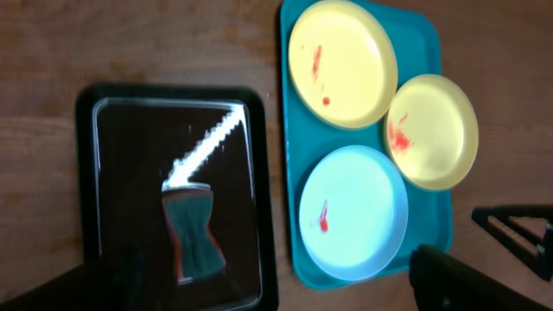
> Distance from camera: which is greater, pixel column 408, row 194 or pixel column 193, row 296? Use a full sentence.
In terms of distance to the camera, between pixel column 408, row 194 and pixel column 193, row 296 the larger belongs to pixel column 408, row 194.
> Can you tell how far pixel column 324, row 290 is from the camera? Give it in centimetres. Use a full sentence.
Pixel column 324, row 290 appears at a camera distance of 39.0 cm.
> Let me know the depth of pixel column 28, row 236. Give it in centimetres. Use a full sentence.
Along the camera's viewing axis, pixel column 28, row 236 is 26.6 cm out.
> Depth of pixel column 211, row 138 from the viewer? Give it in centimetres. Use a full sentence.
In this image, the depth of pixel column 211, row 138 is roughly 33.7 cm.
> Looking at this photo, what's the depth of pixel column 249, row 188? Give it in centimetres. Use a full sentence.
Pixel column 249, row 188 has a depth from the camera of 35.2 cm.
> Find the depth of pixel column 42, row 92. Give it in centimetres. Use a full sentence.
From the viewpoint of this photo, pixel column 42, row 92 is 27.7 cm away.
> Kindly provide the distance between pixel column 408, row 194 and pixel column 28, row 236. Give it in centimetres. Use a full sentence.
In the real scene, pixel column 408, row 194 and pixel column 28, row 236 are separated by 49.3 cm, point to point.
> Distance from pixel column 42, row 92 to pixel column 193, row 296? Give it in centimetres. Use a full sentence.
Measured point to point, pixel column 193, row 296 and pixel column 42, row 92 are 26.7 cm apart.
